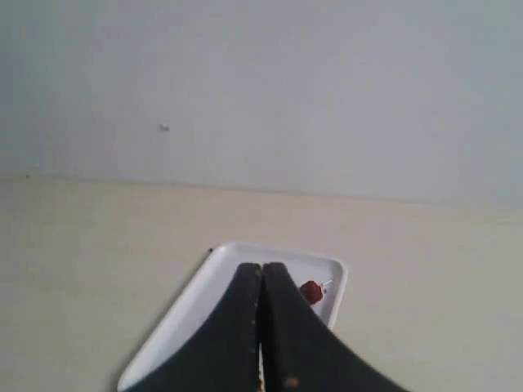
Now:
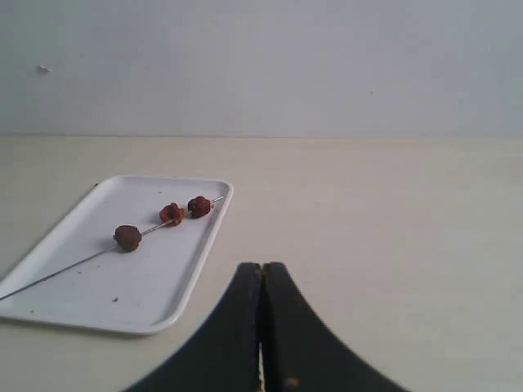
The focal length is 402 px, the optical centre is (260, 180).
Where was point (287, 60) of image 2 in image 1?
[409, 123]
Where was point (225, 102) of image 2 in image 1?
[338, 163]
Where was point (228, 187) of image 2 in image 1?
[341, 267]
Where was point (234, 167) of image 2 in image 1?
[346, 238]
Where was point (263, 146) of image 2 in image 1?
[377, 211]
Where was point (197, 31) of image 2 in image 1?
[312, 95]
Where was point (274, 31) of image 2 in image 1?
[397, 94]
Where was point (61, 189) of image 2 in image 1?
[178, 252]
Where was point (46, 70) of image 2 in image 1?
[166, 129]
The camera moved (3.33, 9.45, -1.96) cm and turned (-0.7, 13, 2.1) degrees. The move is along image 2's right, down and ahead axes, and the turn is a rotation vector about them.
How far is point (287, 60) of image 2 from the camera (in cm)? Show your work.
Same point in image 1: (409, 123)
Lens distortion: small
With the camera's turn undone = (409, 123) rotated by (0.7, -13, -2.1) degrees = (310, 118)
Shift in y = 118 - 60 = 58 px
Pixels from centre = 118 - 180 = -62 px
Depth = (focal length * move down - pixels from centre * move ahead) / shift = (402 * 9.45 - (-62) * (-1.96)) / 58 = (3798.9 - 121.52) / 58 = 3677.38 / 58 = 63.4 cm
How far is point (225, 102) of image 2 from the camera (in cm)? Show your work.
Same point in image 1: (338, 163)
Lens distortion: small
With the camera's turn undone = (338, 163) rotated by (0.7, -13, -2.1) degrees = (245, 157)
Shift in y = 157 - 102 = 55 px
Pixels from centre = 157 - 180 = -23 px
Depth = (focal length * move down - pixels from centre * move ahead) / shift = (402 * 9.45 - (-23) * (-1.96)) / 55 = (3798.9 - 45.08) / 55 = 3753.82 / 55 = 68.3 cm
